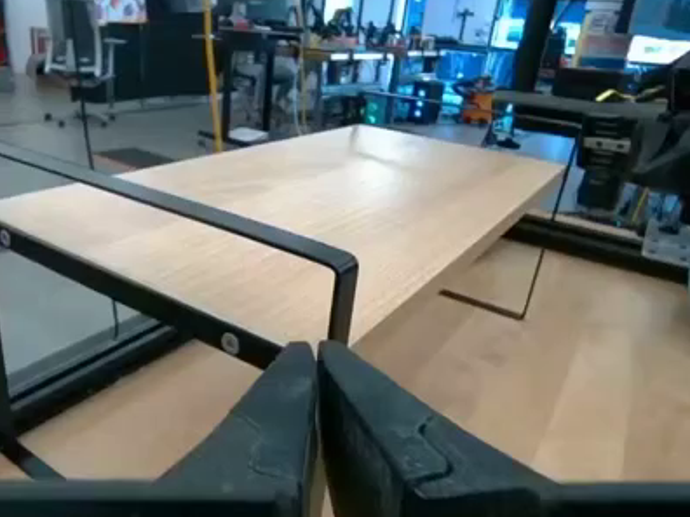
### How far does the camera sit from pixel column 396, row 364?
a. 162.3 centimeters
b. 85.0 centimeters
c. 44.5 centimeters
c

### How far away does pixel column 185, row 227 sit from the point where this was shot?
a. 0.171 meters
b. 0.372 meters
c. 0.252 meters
c

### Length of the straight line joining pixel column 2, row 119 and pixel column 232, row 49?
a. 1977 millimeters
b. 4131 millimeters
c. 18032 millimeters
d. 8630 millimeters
a

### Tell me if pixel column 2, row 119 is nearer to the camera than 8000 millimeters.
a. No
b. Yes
b

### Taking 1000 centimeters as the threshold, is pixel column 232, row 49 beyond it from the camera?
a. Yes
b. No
b

